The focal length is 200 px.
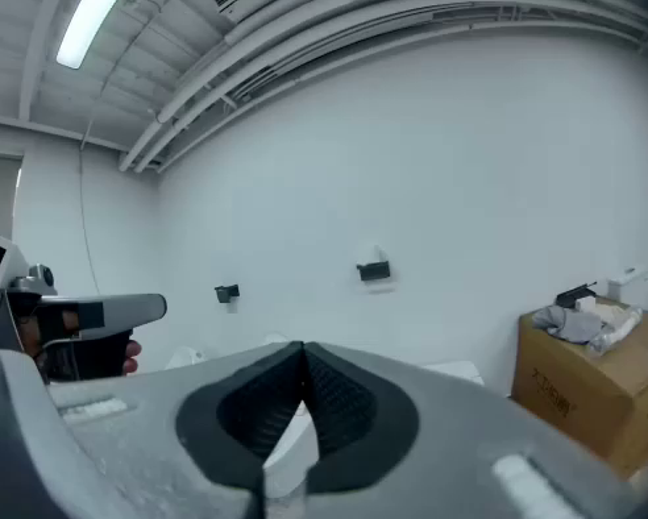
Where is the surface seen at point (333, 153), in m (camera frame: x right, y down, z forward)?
(0.076, -0.680, 1.187)

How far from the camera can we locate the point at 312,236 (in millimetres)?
1268

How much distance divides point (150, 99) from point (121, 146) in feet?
2.037

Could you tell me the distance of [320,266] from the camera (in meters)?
1.262

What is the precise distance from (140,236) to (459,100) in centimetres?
306.8

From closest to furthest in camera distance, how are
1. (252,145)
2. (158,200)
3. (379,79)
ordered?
(379,79), (252,145), (158,200)

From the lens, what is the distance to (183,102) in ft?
3.443

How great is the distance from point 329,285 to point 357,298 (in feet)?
0.617

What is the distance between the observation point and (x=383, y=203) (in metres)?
1.117

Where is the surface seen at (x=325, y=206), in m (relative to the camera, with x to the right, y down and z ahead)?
(0.016, -0.335, 1.228)

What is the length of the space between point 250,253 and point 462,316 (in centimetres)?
144.9

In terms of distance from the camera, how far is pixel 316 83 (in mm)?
1180

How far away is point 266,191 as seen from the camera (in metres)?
1.360

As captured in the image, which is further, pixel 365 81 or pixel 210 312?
pixel 210 312

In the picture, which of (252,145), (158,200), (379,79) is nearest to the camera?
(379,79)

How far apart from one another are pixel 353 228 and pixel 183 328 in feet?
6.708

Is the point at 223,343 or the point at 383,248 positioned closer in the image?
the point at 383,248

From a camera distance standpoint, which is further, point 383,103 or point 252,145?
point 252,145

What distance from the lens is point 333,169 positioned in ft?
3.920

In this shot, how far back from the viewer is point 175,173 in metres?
1.750

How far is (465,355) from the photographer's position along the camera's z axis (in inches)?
39.78

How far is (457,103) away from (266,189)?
4.583 ft

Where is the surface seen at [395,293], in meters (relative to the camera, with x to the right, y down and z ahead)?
(0.413, 0.194, 1.128)
